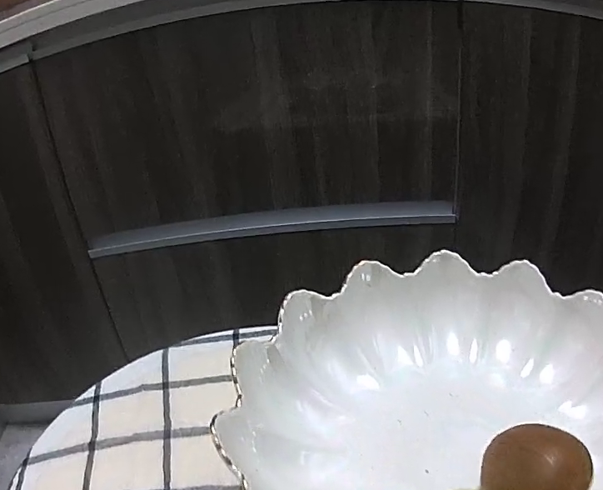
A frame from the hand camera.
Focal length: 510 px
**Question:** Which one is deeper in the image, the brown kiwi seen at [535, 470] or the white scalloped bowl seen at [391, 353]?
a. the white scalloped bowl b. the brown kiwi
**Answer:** a.

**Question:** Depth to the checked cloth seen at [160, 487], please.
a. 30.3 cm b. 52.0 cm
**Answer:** a.

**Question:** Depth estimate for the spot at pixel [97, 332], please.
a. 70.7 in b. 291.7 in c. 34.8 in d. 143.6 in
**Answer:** c.

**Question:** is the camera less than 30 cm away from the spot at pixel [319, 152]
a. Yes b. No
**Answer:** b.

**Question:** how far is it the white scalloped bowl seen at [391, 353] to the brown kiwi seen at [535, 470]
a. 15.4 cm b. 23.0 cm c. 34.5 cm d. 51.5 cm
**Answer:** a.

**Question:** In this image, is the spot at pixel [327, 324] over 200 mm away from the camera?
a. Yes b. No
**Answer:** a.

